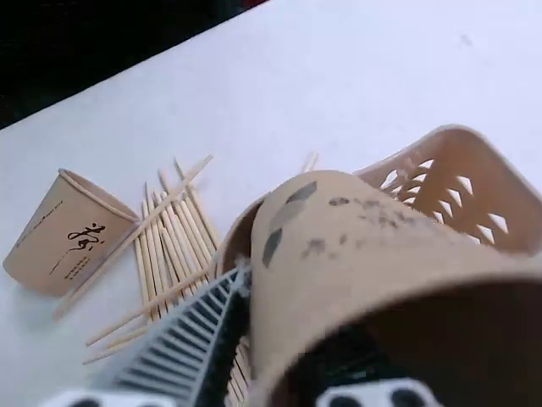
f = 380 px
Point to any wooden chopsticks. (169, 246)
